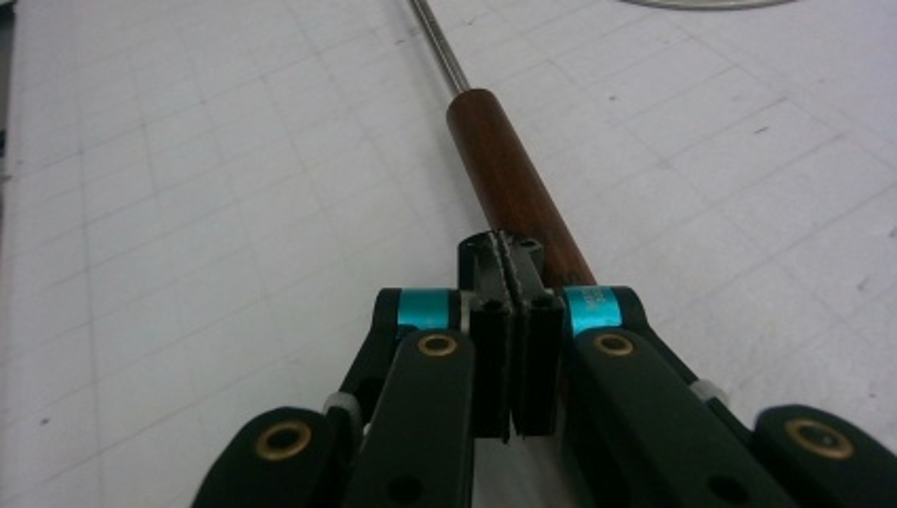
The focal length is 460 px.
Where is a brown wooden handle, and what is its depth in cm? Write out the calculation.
Position in the image: (515, 200)
Edges: (485, 211), (541, 181)
Size in pixels = √((541 - 485)² + (211 - 181)²) = 64 px
Real size ≈ 1.5 cm
Distance = focal length · real size / size in pixels = 460 · 1.5 / 64 = 10.8 cm
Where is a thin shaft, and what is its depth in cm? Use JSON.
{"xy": [455, 79], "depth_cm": 15.9}
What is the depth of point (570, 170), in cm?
13.6
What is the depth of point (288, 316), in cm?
12.1
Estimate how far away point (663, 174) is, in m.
0.131
